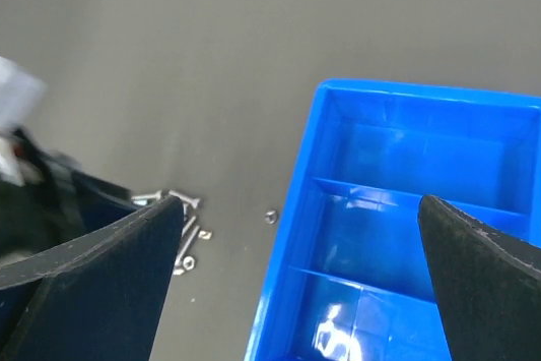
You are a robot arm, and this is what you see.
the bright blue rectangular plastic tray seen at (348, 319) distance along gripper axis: 0.04 metres.
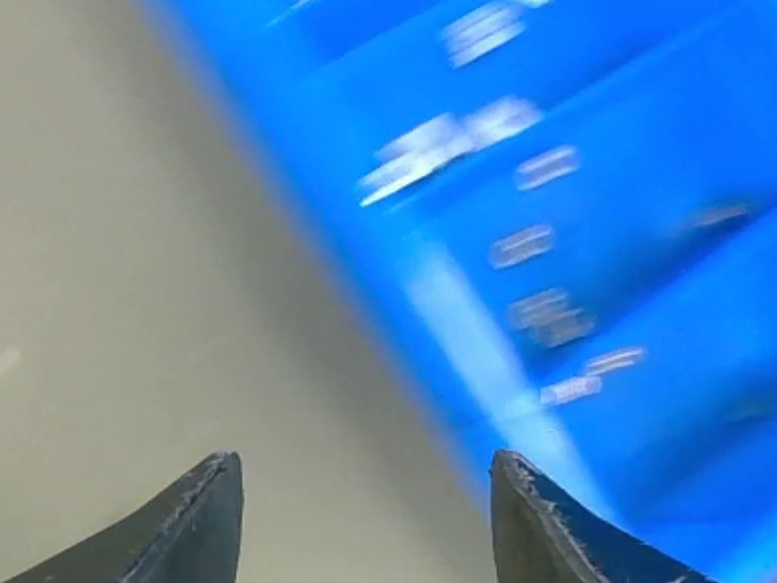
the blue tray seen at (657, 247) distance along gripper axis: 0.20 metres.
